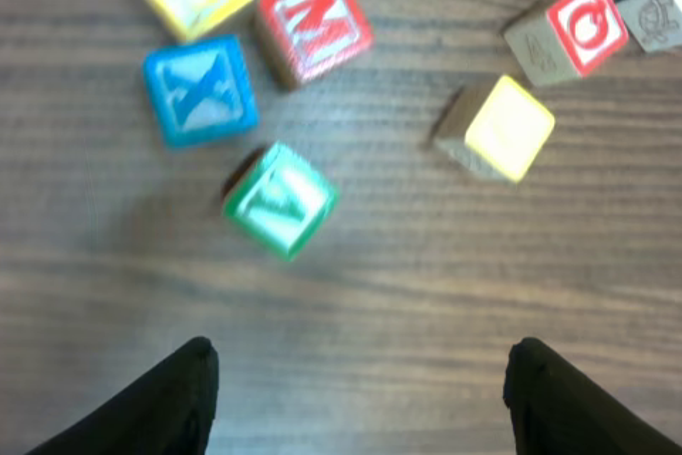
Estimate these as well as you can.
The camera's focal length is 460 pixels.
Which is farther away in this picture, the pale wooden block at x=674, y=14 or the blue block at x=196, y=76? Answer: pale wooden block
